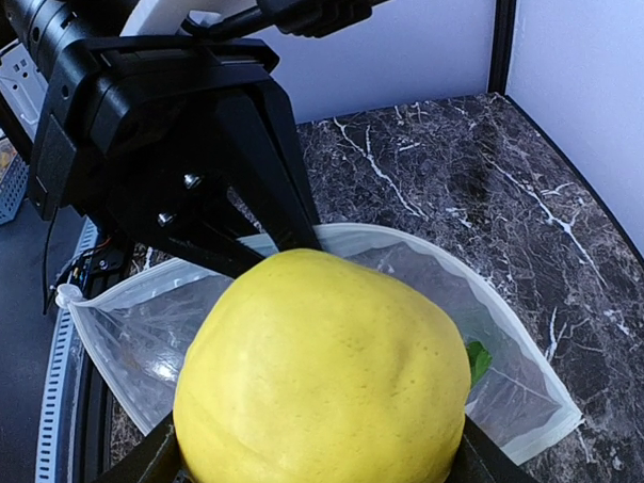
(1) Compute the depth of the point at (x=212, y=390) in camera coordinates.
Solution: approximately 6.4 cm
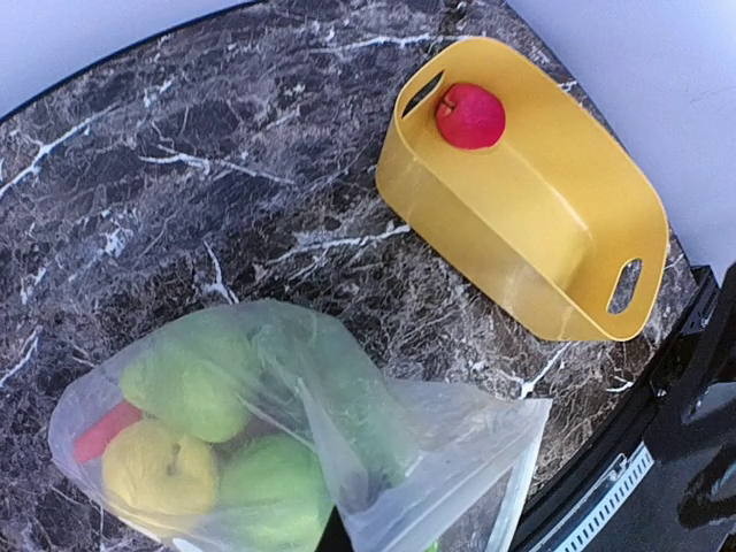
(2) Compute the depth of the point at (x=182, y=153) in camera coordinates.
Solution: approximately 36.9 cm
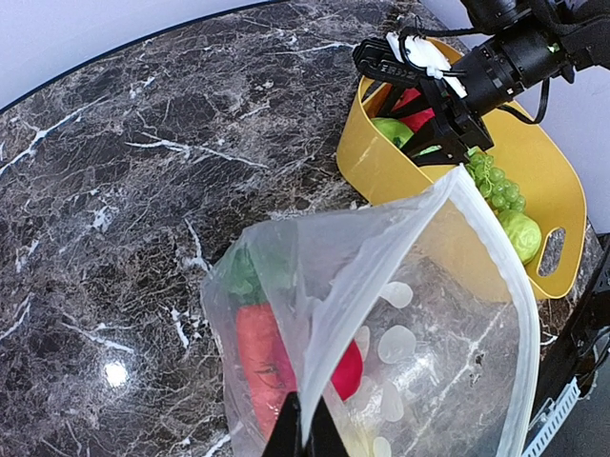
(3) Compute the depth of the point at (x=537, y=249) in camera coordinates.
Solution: approximately 32.9 cm
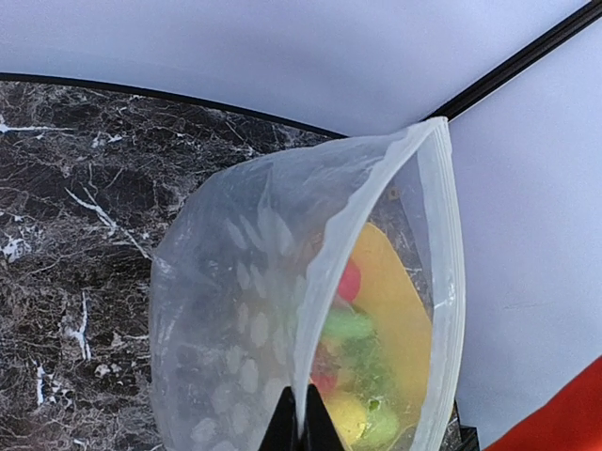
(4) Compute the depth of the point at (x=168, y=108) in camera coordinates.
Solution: approximately 44.0 cm
